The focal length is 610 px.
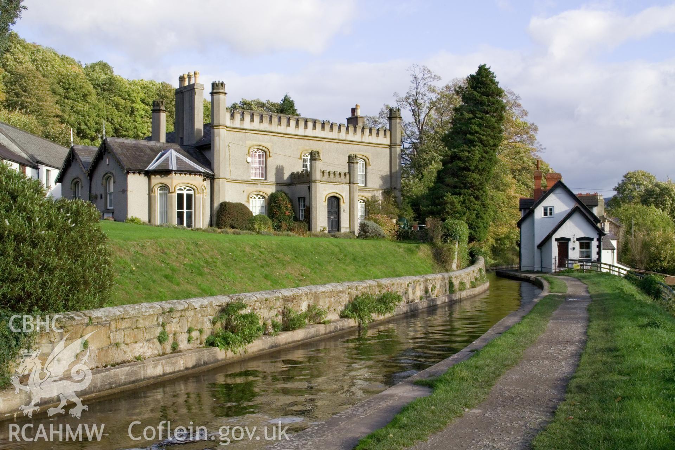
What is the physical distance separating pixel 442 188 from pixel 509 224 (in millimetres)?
11097

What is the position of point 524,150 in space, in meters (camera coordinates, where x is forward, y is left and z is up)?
(54.91, -16.94, 6.77)

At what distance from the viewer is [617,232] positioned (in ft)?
176

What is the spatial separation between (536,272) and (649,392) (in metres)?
38.9

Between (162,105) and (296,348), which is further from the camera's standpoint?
(162,105)

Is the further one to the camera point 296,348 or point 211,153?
point 211,153

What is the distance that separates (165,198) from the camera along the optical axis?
3500 cm

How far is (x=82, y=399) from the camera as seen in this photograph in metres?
9.35

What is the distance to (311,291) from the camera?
51.7 feet

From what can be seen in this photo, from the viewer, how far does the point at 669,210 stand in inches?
2840

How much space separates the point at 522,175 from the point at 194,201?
33237 mm

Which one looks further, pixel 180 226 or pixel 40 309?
pixel 180 226

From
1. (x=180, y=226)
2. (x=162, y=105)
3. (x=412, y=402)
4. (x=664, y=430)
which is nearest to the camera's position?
(x=664, y=430)

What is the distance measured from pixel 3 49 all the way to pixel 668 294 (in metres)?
24.6

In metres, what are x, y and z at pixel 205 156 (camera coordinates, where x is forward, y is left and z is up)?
(39.84, 8.66, 4.48)

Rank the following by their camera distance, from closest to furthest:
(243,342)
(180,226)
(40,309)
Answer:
(40,309), (243,342), (180,226)

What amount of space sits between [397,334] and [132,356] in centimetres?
796

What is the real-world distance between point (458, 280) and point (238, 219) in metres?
15.0

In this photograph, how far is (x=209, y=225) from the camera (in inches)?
1468

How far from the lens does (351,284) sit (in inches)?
711

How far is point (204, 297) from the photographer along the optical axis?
12.5m

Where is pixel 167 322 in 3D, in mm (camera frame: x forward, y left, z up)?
(11234, 3159, -1816)

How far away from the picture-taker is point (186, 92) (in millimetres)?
41188
